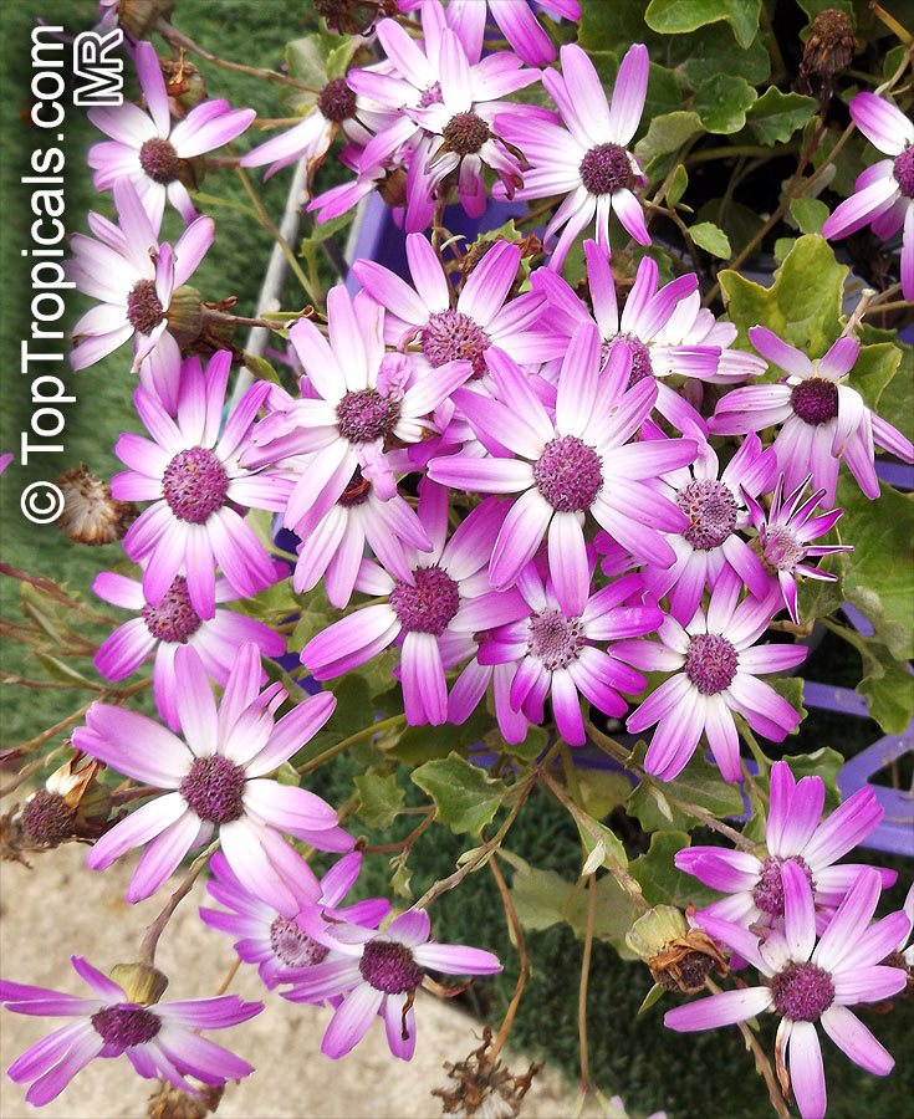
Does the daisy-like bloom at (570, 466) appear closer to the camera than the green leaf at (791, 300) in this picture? yes
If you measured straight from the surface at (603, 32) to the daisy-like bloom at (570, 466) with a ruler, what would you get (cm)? 15.8 cm
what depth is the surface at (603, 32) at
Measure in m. 0.388 m
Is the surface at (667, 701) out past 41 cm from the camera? no
